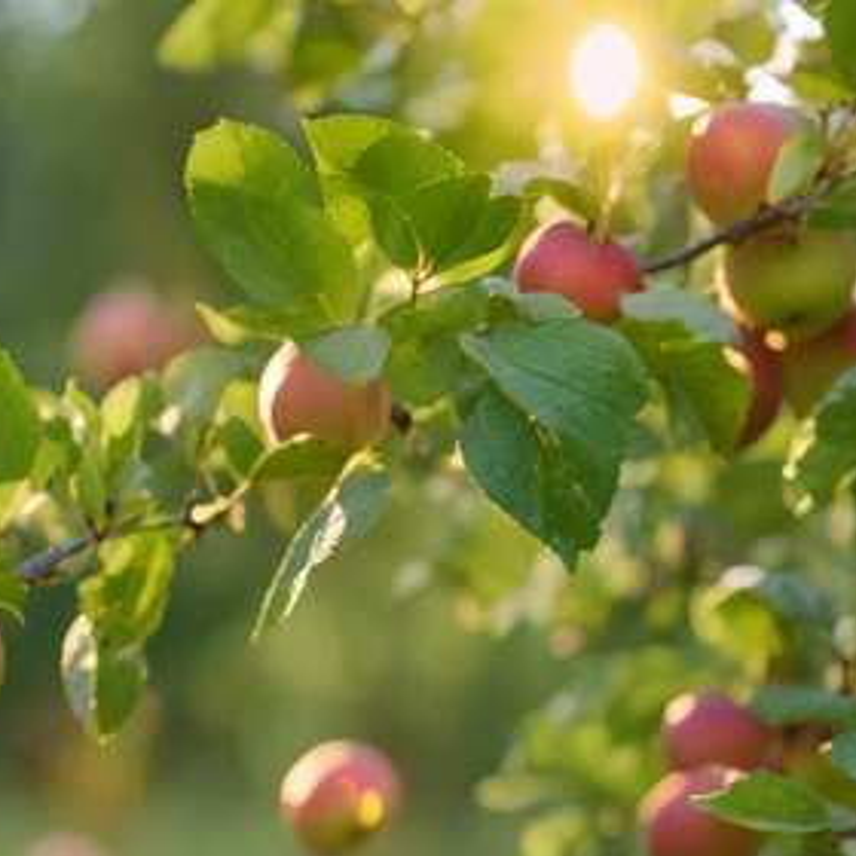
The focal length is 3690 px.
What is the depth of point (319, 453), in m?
1.37
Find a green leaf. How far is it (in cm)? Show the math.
Location: (554, 426)
Opposite edges: (554, 319), (557, 554)
Size in the image = √((557 − 554)² + (554 − 319)²) = 235 px
Actual size ≈ 8.1 cm
Distance from the camera = focal length × actual size / size in the image = 3690 × 8.1 / 235 = 127.2 cm
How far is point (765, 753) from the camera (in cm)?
166.4
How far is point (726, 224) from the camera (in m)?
1.49
